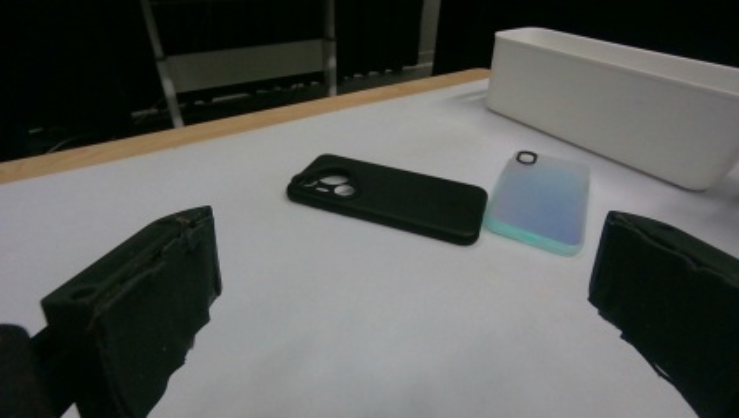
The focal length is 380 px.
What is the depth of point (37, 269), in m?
0.25
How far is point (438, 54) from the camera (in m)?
1.59
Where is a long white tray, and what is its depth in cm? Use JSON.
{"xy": [612, 96], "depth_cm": 37.8}
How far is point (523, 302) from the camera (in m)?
0.24
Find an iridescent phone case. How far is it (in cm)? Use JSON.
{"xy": [539, 199], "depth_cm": 33.4}
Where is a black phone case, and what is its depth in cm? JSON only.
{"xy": [389, 195], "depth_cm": 31.9}
